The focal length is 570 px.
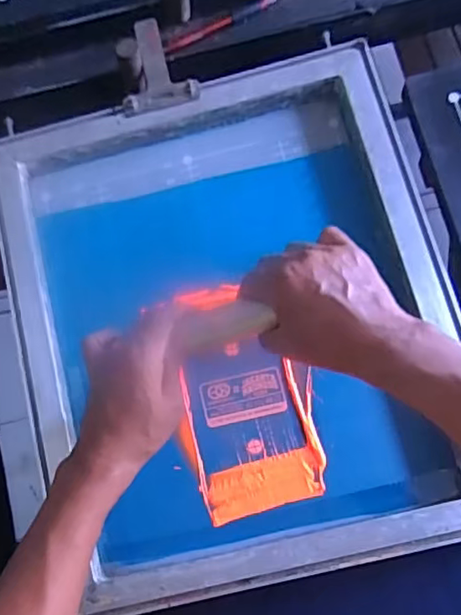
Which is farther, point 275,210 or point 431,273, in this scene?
point 275,210

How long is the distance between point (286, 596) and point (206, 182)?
0.440 meters

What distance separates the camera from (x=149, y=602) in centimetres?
45.6

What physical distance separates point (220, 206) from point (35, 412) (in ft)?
0.955

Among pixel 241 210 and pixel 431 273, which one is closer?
pixel 431 273

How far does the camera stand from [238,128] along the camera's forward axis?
68.1 centimetres

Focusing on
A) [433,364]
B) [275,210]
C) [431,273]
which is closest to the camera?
[433,364]

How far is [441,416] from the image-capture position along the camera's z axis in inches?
14.56

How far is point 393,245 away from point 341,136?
0.487 feet

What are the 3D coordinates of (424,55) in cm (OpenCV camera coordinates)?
(23.9, -29.5, 85.0)

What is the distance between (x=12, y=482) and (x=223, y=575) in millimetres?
242

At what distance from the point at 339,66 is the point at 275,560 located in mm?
504

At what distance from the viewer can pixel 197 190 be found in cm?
66.1

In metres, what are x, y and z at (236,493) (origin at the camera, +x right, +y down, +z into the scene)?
(0.006, 0.179, 0.517)

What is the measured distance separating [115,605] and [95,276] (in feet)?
1.103

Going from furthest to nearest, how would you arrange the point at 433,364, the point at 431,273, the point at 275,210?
the point at 275,210
the point at 431,273
the point at 433,364

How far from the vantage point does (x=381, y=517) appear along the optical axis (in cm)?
48.5

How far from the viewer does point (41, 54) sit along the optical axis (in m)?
0.708

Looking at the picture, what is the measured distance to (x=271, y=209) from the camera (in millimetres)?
638

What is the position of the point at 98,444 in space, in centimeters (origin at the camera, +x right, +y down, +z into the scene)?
(-9.2, 9.7, 37.8)

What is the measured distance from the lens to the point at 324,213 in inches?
24.50

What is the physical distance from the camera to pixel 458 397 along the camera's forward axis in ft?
1.180
